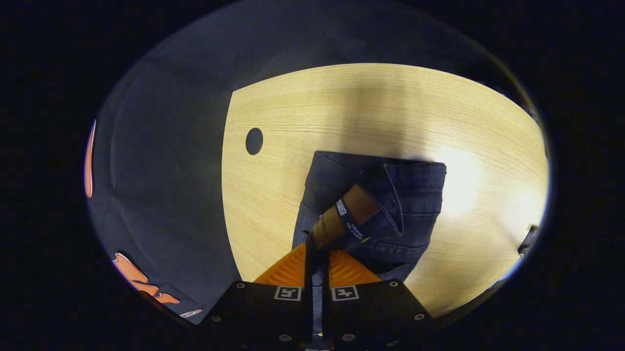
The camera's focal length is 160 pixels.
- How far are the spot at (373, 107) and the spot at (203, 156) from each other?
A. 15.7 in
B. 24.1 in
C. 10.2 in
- A
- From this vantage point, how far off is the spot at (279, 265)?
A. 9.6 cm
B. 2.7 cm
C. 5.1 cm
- A
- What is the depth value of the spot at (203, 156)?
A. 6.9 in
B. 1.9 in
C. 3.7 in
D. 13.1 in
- D
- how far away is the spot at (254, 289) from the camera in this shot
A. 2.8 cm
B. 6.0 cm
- B
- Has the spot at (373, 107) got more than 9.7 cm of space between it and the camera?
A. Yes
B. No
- A
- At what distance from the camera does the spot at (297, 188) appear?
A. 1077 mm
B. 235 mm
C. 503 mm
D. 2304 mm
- B
